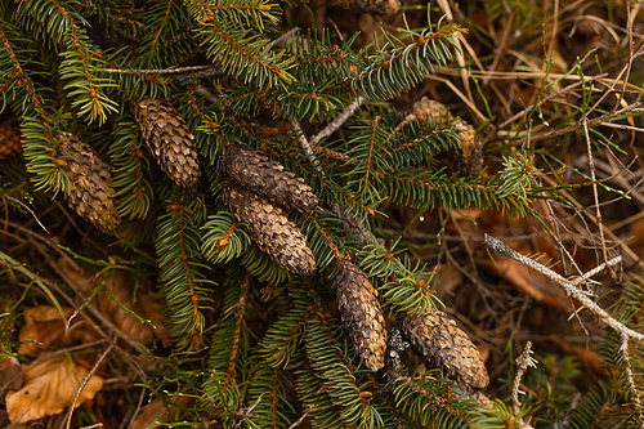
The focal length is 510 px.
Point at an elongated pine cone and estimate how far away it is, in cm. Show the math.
Location: (361, 312)
Edge pixels: (341, 257), (379, 369)
Size in the image = sqrt((379 - 341)**2 + (369 - 257)**2) = 118 px
True size ~ 8.7 cm
Distance = focal length * true size / size in the image = 510 * 8.7 / 118 = 37.6 cm
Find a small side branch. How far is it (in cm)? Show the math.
Location: (569, 285)
Edge pixels: (486, 235), (643, 335)
Size in the image = sqrt((643 - 486)**2 + (335 - 235)**2) = 186 px
True size ~ 14.4 cm
Distance = focal length * true size / size in the image = 510 * 14.4 / 186 = 39.5 cm
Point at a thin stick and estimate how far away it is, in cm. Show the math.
Location: (595, 193)
Edge pixels: (584, 119), (615, 280)
Size in the image = sqrt((615 - 584)**2 + (280 - 119)**2) = 164 px
True size ~ 13.5 cm
Distance = focal length * true size / size in the image = 510 * 13.5 / 164 = 42.0 cm
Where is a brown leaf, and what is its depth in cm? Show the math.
Location: (49, 389)
Edge pixels: (7, 409), (89, 371)
Size in the image = sqrt((89 - 7)**2 + (409 - 371)**2) = 90 px
True size ~ 8.3 cm
Distance = focal length * true size / size in the image = 510 * 8.3 / 90 = 47.0 cm
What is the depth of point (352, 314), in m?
0.37
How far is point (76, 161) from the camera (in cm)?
39.1
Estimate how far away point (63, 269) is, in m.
0.50
